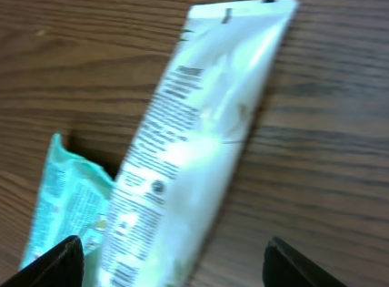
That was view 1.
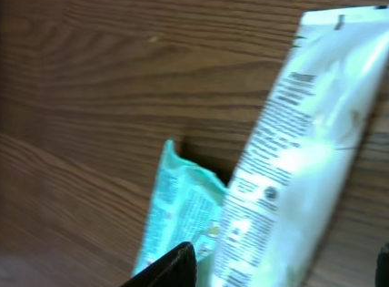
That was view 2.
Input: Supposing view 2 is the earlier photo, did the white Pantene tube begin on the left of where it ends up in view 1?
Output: No
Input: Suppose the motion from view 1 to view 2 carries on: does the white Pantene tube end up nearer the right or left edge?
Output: Right
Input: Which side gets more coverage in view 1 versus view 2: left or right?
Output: Right
